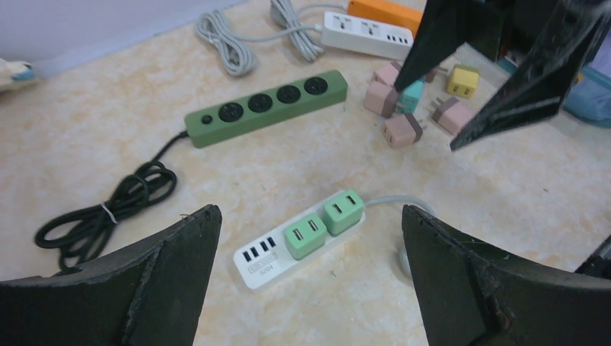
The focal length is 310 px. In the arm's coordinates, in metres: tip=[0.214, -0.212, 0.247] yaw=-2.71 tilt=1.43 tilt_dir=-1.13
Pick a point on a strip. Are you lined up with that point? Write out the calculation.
Strip: pixel (261, 257)
Spot straight below the gripper: (312, 302)
Gap right in the image ~ -0.057 m
Gap up in the image ~ 0.041 m
Image right, in the arm's axes = (cos(yaw), sin(yaw)) = (cos(-2.71), sin(-2.71)) = (-0.908, -0.418)
Image up, in the arm's axes = (-sin(yaw), cos(yaw)) = (0.418, -0.908)
Move = gap right * image right + gap up * image up = -0.057 * (-0.908, -0.418) + 0.041 * (0.418, -0.908) = (0.069, -0.013) m
Goal = tip + move = (0.214, -0.212) + (0.069, -0.013) = (0.283, -0.225) m
Distance to move = sqrt(0.069**2 + (-0.013)**2) = 0.070 m
Lined up (within 0.02 m)? 0.070 >= 0.02, so no
